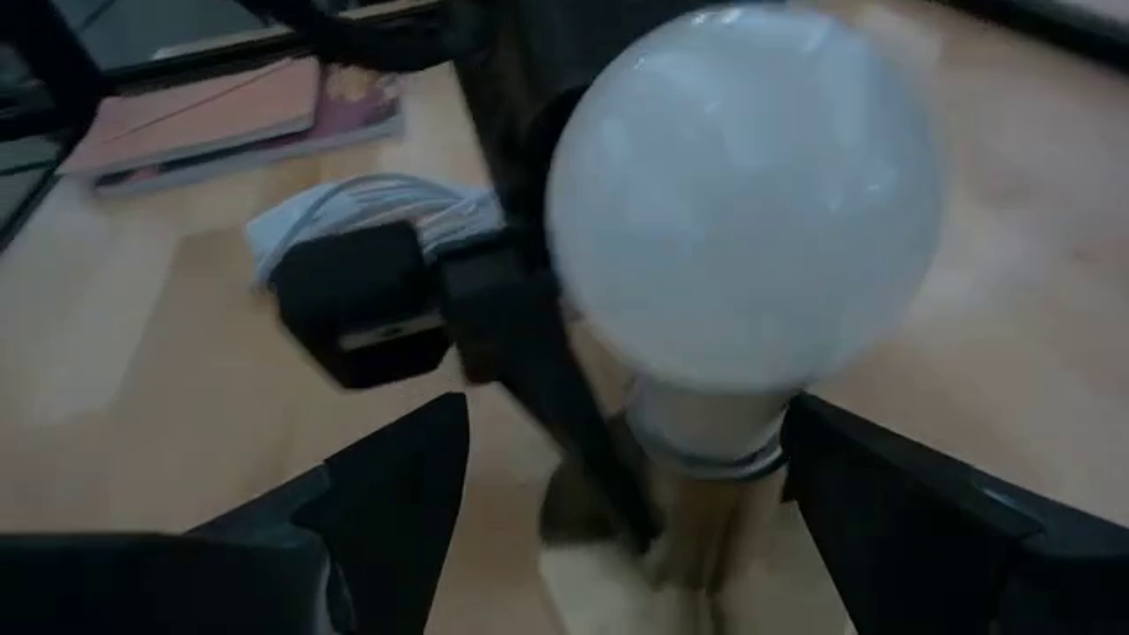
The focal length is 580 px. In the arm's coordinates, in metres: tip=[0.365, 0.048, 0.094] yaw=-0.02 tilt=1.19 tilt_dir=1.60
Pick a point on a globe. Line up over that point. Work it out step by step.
Globe: at (741, 210)
Going straight down, the gripper lands at: (645, 608)
Error right in the picture ~ 0.017 m
Error up in the picture ~ -0.006 m, ignoring height (the point only appears above the landing spot because of the viewpoint)
Picture right, in the arm's axes = (cos(yaw), sin(yaw)) = (cos(-0.02), sin(-0.02)) = (1.000, -0.020)
Picture up, in the arm's axes = (-sin(yaw), cos(yaw)) = (0.020, 1.000)
Move = error right * picture right + error up * picture up = 0.017 * (1.000, -0.020) + (-0.006) * (0.020, 1.000) = (0.017, -0.006) m
New position = tip + move = (0.365, 0.048) + (0.017, -0.006) = (0.382, 0.042) m
Distance to move = sqrt(0.017**2 + (-0.006)**2) = 0.018 m
Lined up before the move (within 0.02 m)? 0.018 < 0.02, so yes
